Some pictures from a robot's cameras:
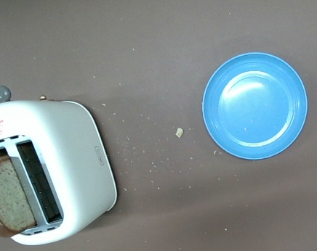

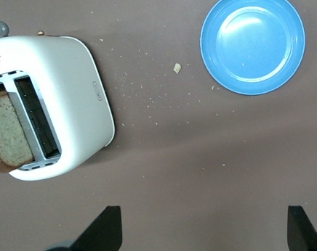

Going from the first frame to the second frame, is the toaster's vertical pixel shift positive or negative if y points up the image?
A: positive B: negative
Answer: A: positive
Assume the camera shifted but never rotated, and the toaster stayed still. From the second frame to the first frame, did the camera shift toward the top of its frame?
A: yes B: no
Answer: A: yes
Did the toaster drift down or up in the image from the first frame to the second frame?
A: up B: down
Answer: A: up
